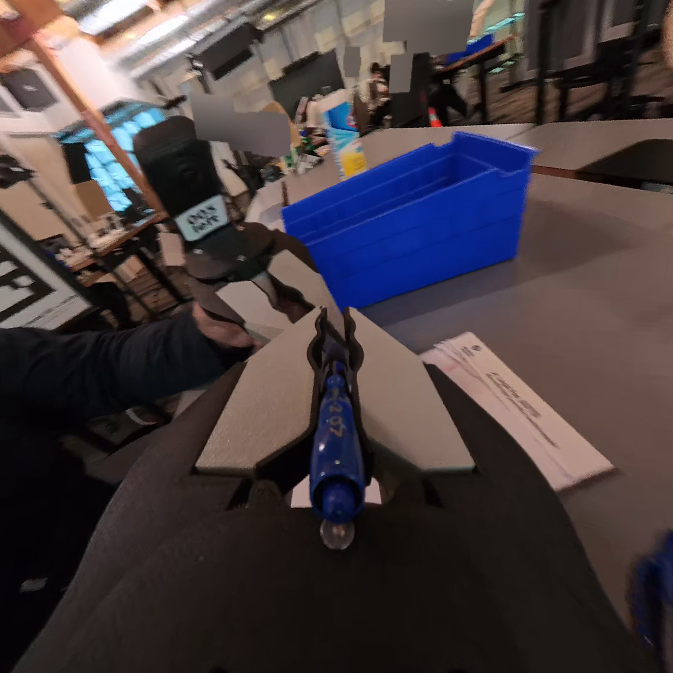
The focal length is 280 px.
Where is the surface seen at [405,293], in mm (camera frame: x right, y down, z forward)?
(81, -51, 334)

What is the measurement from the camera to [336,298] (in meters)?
0.331

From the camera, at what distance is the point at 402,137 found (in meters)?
1.091

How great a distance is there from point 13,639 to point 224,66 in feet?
6.063

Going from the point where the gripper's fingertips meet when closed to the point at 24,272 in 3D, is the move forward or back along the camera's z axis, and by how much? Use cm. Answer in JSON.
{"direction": "forward", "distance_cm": 48.0}

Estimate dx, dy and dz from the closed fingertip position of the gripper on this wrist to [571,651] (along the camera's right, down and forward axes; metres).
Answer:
(0.032, 0.057, -0.115)

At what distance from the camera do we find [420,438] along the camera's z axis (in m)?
0.070

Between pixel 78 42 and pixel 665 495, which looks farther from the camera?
pixel 78 42

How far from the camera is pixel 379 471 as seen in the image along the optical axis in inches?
2.80

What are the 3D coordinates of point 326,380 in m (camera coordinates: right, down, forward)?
(-0.003, 0.014, 0.088)

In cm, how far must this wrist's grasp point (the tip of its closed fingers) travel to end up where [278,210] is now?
96.8

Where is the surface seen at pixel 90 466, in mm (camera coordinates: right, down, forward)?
(-1389, 735, 1597)

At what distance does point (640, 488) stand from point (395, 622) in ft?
0.578

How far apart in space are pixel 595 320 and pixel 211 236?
0.314 metres

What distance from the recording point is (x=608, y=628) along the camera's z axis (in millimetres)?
43

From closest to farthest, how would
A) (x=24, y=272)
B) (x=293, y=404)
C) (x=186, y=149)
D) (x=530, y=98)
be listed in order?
(x=293, y=404) → (x=186, y=149) → (x=24, y=272) → (x=530, y=98)

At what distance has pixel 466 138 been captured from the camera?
0.359 m

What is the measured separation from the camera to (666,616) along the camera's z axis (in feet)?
0.359

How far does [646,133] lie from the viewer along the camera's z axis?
0.400 meters

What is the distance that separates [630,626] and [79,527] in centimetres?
44.9

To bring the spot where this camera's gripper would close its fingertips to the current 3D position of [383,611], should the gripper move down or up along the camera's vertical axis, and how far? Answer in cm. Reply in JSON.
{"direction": "down", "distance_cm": 5.5}

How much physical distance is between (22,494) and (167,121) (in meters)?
0.367

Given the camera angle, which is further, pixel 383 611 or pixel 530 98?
pixel 530 98

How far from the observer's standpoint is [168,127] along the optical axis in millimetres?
172

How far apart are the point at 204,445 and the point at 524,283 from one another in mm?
306

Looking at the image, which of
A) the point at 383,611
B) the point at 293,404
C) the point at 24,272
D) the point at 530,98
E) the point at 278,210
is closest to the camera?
the point at 383,611
